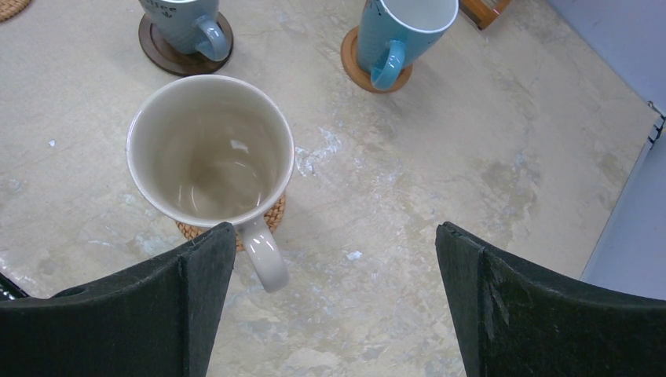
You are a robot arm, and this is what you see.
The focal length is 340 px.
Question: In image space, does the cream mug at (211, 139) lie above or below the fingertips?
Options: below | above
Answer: above

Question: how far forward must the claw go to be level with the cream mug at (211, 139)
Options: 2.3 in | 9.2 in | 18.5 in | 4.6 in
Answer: 4.6 in

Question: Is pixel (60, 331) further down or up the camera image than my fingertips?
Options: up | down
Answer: down

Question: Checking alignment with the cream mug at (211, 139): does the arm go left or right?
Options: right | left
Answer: left

